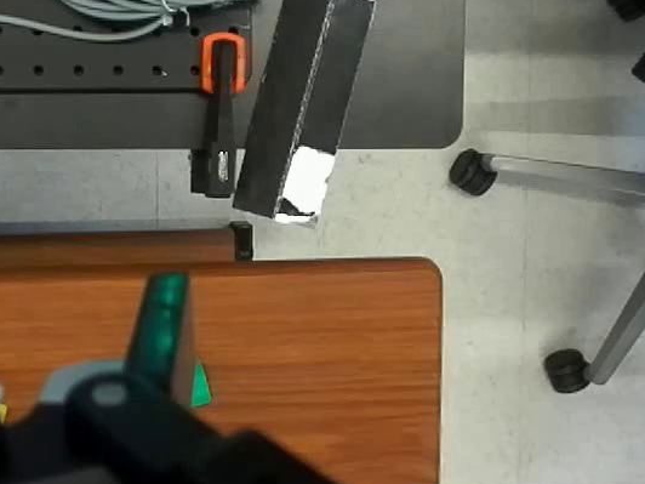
please estimate depth for the point at (346, 192)
1: 97.5 inches
2: 55.0 inches
3: 172.7 inches

2

Could you tell me how far apart the point at (444, 201) and the point at (86, 127) really are?
1: 16.9 inches
2: 36.2 inches

2

Quick sanity check: the point at (320, 18) more than 29 inches out from the camera?
1: Yes
2: No

2

What is the true 3D distance from the point at (346, 192) to the point at (320, 18)?
1: 13.4 inches
2: 32.6 inches
3: 8.6 inches
4: 20.9 inches

2

please estimate depth for the point at (444, 201)
1: 556.3 inches
2: 121.2 inches
3: 259.6 inches
4: 56.5 inches

4

Which of the two, the point at (126, 1) or the point at (167, 436), is further from the camera?
1: the point at (167, 436)
2: the point at (126, 1)

2

